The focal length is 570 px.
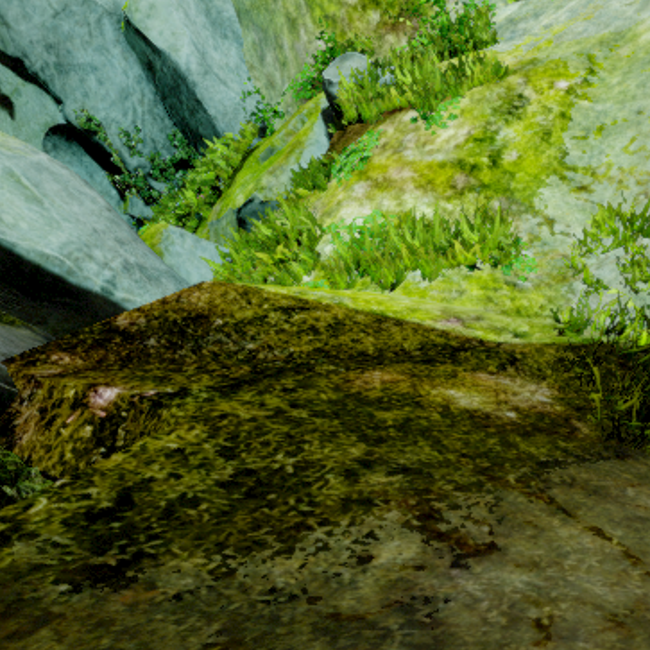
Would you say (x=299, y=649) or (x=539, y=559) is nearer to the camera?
(x=299, y=649)

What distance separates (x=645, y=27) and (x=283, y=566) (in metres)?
6.62

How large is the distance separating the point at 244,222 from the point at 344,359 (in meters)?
5.08

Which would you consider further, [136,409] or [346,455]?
[136,409]

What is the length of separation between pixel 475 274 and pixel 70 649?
12.5 feet

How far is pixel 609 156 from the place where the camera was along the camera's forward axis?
496 centimetres

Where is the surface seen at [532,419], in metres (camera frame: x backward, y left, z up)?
(-2.43, -0.92, -0.42)

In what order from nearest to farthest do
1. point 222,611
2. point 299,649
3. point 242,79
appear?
1. point 299,649
2. point 222,611
3. point 242,79

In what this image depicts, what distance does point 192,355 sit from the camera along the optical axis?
265 cm

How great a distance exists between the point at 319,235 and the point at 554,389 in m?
2.92

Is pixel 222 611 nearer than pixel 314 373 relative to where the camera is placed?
Yes

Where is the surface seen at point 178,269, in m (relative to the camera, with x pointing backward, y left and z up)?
(-6.42, 1.56, 0.56)

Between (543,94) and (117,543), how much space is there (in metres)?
5.79

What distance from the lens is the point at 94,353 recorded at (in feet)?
8.46

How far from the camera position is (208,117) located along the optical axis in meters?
10.5

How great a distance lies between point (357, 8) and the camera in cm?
957

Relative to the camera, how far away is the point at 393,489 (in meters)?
1.71

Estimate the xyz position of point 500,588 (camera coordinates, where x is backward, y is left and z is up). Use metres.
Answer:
(-1.41, -0.46, -0.69)

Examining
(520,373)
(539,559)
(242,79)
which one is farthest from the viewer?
(242,79)

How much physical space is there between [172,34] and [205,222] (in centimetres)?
293

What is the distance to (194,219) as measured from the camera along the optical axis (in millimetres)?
10445

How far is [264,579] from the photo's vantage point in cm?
138

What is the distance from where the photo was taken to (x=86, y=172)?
12139 mm
